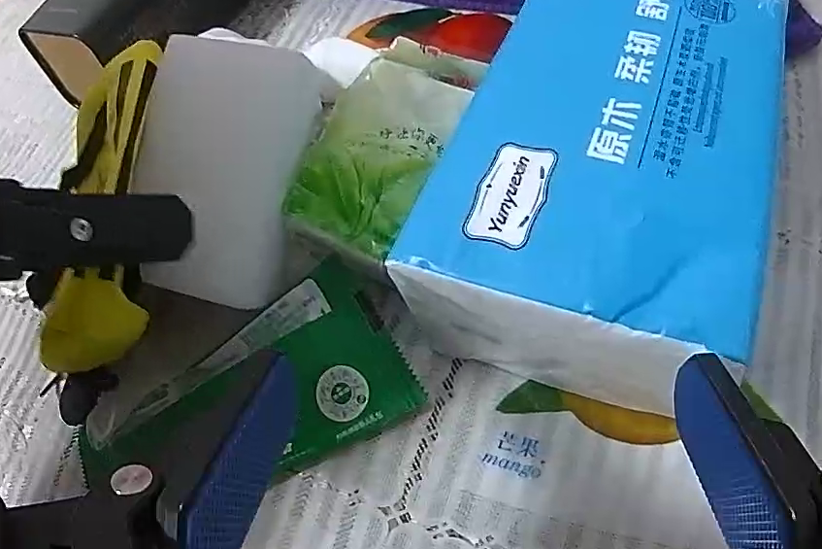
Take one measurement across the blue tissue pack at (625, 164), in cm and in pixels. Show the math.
Actual size ≈ 8.2 cm
Opposite edges: (462, 118), (771, 205)
Apparent size = sqrt((771 - 462)^2 + (205 - 118)^2) = 321 px
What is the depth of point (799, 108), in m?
0.219
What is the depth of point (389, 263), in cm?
14.0
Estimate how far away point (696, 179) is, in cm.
13.7
